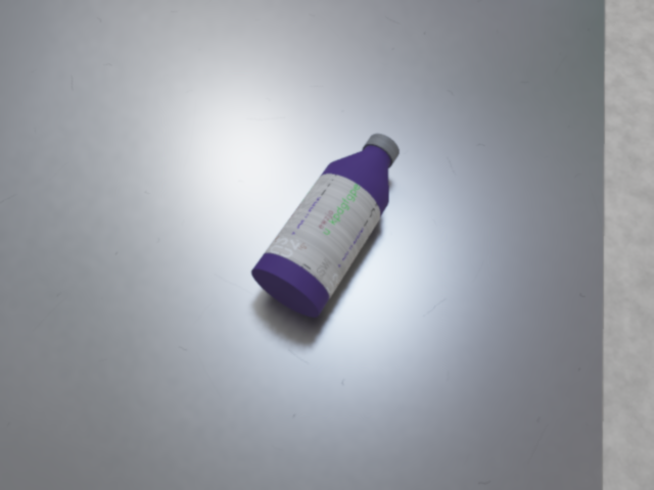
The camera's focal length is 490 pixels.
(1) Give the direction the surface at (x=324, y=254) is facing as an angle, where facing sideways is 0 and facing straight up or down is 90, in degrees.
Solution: 61°
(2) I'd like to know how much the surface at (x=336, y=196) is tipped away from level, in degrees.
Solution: 3°
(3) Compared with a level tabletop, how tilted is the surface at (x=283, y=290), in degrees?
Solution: 90°
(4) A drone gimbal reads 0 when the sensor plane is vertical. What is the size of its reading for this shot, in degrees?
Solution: 64°
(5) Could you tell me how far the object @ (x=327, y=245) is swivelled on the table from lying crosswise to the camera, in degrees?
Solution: 59°
